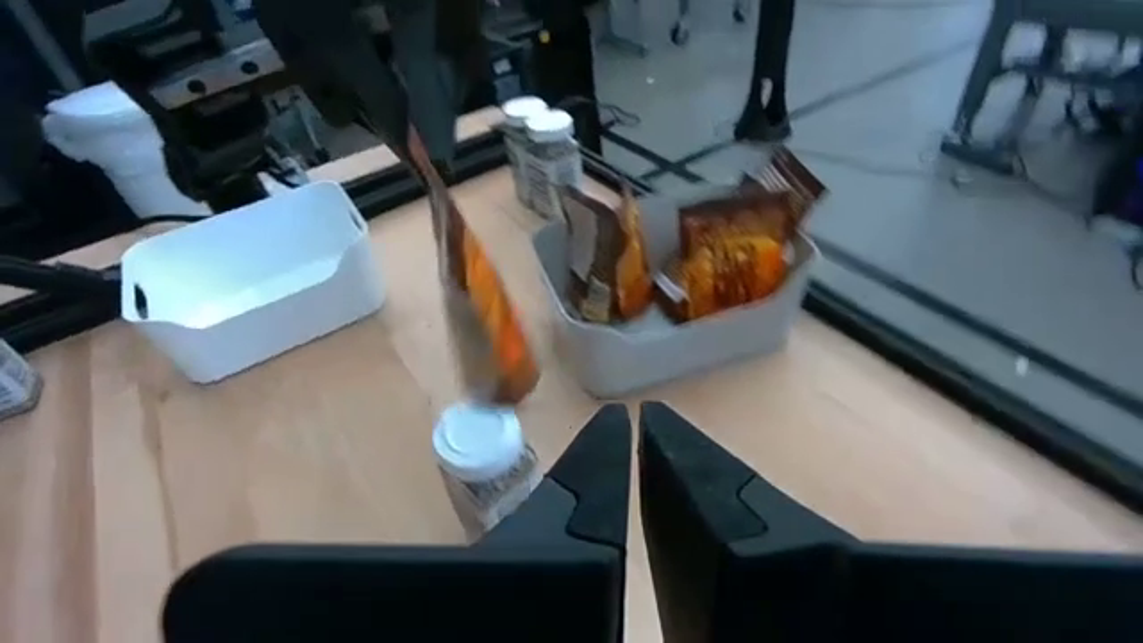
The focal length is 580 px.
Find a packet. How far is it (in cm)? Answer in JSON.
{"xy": [613, 286], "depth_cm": 45.2}
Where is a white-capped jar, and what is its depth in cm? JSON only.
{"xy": [486, 456], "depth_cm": 28.1}
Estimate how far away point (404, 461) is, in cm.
41.3
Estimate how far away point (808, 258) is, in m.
0.425
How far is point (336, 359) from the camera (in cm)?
49.7
